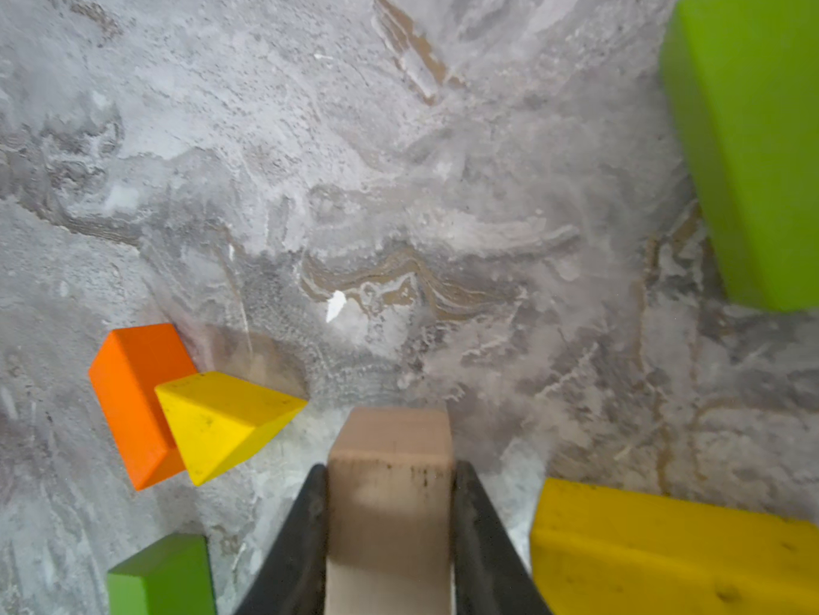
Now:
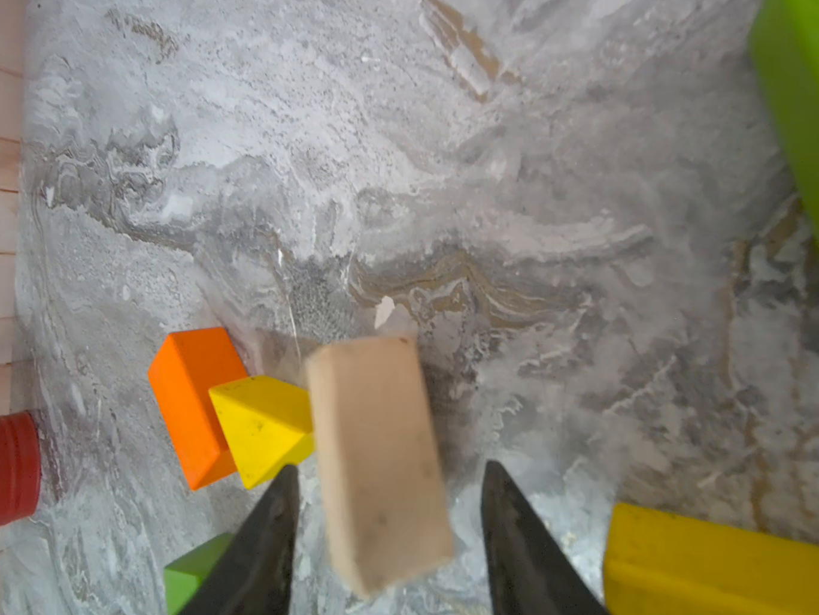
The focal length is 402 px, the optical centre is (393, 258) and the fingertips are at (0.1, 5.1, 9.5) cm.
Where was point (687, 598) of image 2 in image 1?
[599, 556]
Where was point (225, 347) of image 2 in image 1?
[173, 343]
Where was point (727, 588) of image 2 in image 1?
[631, 545]
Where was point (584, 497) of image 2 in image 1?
[519, 474]
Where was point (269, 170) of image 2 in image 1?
[220, 163]
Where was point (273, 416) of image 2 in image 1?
[223, 412]
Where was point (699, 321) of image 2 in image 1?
[617, 312]
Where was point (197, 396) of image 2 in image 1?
[143, 394]
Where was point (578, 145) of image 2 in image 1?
[516, 150]
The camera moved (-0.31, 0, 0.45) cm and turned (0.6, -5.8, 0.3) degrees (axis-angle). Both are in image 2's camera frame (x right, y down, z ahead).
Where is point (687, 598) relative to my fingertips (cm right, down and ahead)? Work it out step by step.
Match in image 1: (599, 556)
Lens distortion: small
Without the rotation = (599, 556) rotated by (-0.6, 5.8, -0.3) degrees = (657, 580)
Shift in x = 657 - 687 = -30 px
Pixels from centre = 657 - 393 = 264 px
Depth = (focal length × move right - pixels from centre × move ahead) / shift = (402 × (-0.31) - 264 × 0.45) / (-30) = (-124.62 - 118.8) / (-30) = -243.42 / (-30) = 8.1 cm
Right of the camera ≈ 6.0 cm
Down from the camera ≈ 6.4 cm
From the fingertips = (right, down, depth) - fingertips = (6.0, 6.4, 8.1) - (0.1, 5.1, 9.5) = (5.9, 1.3, -1.4) cm
Between the fingers? no
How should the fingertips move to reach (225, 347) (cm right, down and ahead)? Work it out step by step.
Match in image 1: (173, 343)
Lens distortion: small
Without the rotation = (173, 343) rotated by (-0.6, 5.8, -0.3) degrees = (223, 344)
Shift in y = 344 - 347 = -3 px, too small to triangulate
Estimated depth ≈ 19.8 cm
Right of the camera ≈ -8.3 cm
Down from the camera ≈ 4.1 cm
From the fingertips = (right, down, depth) - fingertips = (-8.3, 4.1, 19.8) - (0.1, 5.1, 9.5) = (-8.4, -1.0, 10.3) cm
Between the fingers? no
